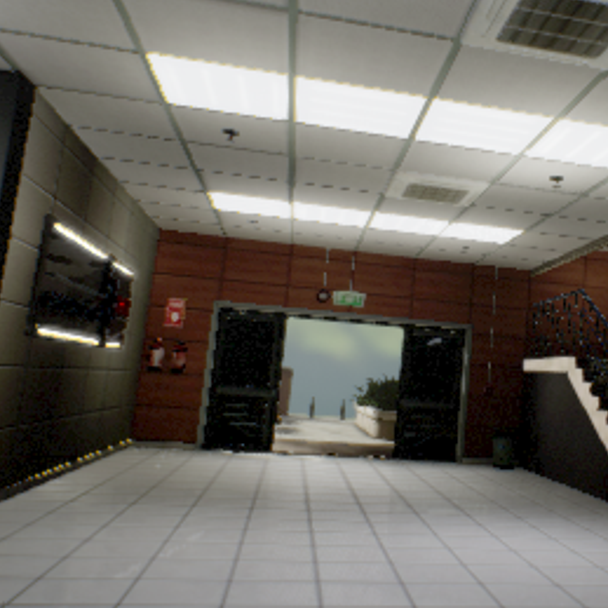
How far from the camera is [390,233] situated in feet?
34.8

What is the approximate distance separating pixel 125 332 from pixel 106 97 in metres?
4.93

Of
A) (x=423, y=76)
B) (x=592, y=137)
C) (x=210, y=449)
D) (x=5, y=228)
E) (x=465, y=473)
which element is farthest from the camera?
(x=210, y=449)

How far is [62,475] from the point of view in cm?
870

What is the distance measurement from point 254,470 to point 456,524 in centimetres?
378

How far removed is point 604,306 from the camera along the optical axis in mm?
12343

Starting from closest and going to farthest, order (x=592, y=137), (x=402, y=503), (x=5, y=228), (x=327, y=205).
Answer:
(x=592, y=137) → (x=5, y=228) → (x=402, y=503) → (x=327, y=205)

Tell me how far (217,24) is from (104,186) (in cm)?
447

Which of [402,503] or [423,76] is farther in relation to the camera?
[402,503]

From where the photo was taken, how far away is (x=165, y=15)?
4792mm

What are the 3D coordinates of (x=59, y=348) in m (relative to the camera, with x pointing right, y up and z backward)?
(-2.25, -0.41, -8.11)

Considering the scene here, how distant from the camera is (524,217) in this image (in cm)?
866

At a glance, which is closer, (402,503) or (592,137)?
(592,137)

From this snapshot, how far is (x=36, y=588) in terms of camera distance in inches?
175

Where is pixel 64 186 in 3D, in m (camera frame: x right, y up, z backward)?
(-2.10, 1.11, -7.61)

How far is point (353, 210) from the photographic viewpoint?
9.45 m

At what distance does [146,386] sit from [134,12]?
8.04m

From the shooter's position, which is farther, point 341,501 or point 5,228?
point 341,501

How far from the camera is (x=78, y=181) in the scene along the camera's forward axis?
26.3 ft

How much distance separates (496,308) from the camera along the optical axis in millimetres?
12332

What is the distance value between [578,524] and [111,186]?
631 cm

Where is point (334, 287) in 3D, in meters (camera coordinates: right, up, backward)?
(0.59, 0.29, -12.35)

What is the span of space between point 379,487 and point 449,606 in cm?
474
